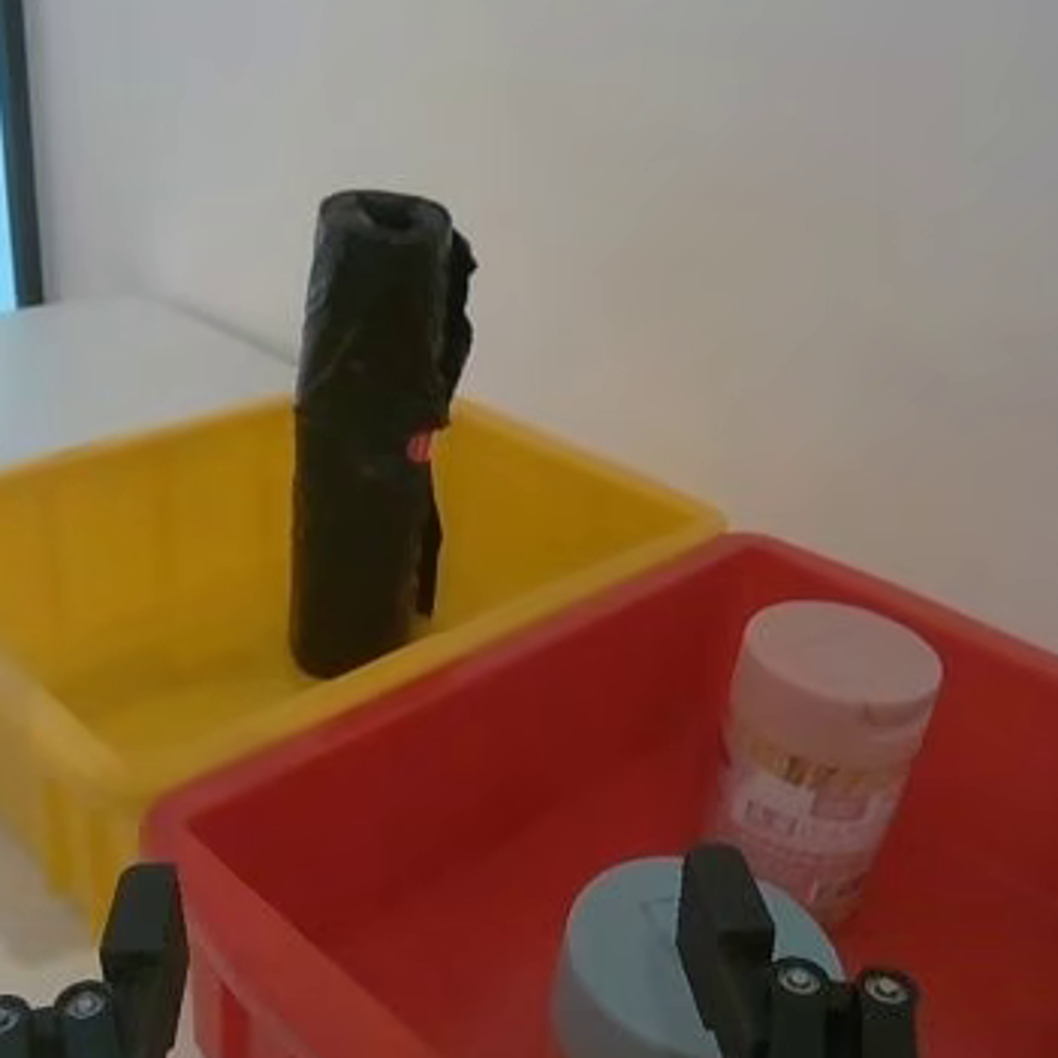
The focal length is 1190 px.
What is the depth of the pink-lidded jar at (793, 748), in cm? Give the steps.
Physical span ≈ 4.7 cm
Opposite edges: (723, 722), (901, 788)
Span in pixels = sqrt((901 - 723)^2 + (788 - 722)^2) = 190 px
Depth = focal length * physical span / span in pixels = 1190 * 4.7 / 190 = 29.4 cm
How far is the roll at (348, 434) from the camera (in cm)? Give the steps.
Physical span ≈ 4.4 cm
Opposite edges: (295, 428), (433, 445)
Span in pixels = sqrt((433 - 295)^2 + (445 - 428)^2) = 139 px
Depth = focal length * physical span / span in pixels = 1190 * 4.4 / 139 = 37.7 cm
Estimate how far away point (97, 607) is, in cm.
43.1
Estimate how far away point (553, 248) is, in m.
0.527
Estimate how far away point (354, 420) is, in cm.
36.4
